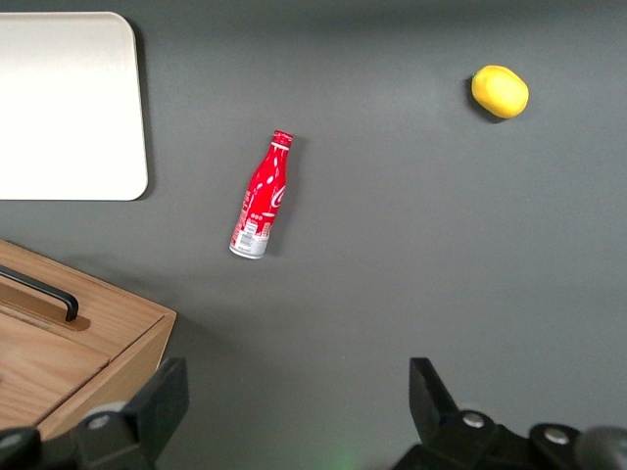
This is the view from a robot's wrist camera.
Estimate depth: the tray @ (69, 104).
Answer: 21.7 inches
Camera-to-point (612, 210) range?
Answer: 21.9 inches
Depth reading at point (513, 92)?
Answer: 19.2 inches
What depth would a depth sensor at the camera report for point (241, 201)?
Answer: 22.5 inches
